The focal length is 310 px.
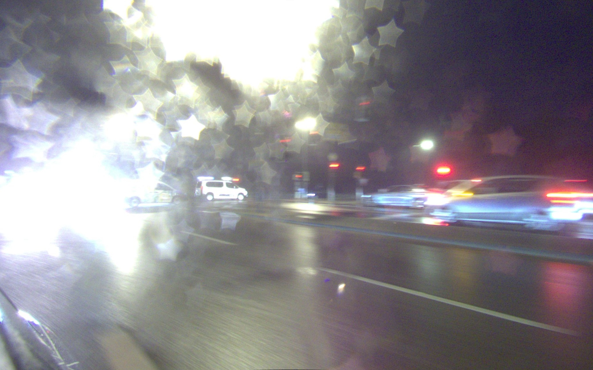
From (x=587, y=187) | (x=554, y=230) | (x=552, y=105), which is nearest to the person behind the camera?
(x=554, y=230)

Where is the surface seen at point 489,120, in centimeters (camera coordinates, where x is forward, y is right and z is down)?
(3691, 2364, -737)

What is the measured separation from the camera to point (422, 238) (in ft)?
24.8

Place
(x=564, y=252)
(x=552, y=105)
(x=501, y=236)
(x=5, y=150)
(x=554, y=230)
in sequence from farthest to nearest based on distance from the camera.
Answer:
(x=5, y=150) > (x=552, y=105) > (x=554, y=230) > (x=501, y=236) > (x=564, y=252)

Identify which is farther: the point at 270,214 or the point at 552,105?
the point at 552,105

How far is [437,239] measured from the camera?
7.32 meters

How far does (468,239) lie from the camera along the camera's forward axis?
6.88 meters

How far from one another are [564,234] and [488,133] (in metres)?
27.0

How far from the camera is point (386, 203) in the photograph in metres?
19.0

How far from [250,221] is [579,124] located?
1266 inches

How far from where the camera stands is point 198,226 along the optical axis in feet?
34.2

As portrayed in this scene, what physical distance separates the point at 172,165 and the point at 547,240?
5299 centimetres

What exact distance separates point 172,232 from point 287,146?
5.86 meters

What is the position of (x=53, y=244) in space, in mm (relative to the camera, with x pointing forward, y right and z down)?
(7916, -6113, 1505)

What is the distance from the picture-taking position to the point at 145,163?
6756 centimetres

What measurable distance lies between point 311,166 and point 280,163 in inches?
585

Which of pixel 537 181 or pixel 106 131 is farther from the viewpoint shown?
pixel 537 181

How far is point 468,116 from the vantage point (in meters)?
32.9

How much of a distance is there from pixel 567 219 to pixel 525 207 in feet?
2.97

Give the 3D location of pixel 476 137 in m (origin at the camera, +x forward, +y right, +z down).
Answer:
(32.70, 19.58, -4.81)

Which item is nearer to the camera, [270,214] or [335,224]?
[335,224]

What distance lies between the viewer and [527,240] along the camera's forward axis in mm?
6393

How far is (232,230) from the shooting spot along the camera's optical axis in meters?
9.64
